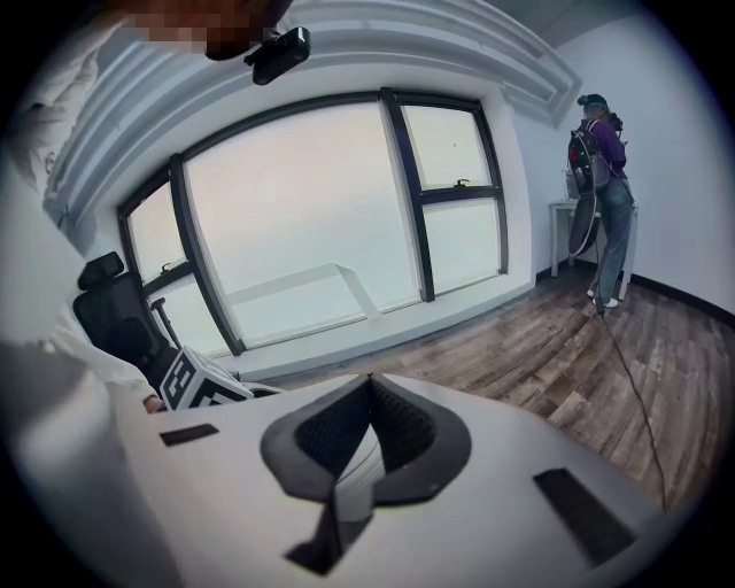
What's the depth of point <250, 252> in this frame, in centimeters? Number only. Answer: 110.9
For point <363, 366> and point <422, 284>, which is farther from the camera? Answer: point <422, 284>
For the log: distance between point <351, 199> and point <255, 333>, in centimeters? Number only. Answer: 132.0
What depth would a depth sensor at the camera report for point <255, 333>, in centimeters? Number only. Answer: 128.0
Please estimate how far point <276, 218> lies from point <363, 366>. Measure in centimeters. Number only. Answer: 114.7
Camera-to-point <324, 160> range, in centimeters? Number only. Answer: 102.5
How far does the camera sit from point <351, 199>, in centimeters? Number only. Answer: 114.1
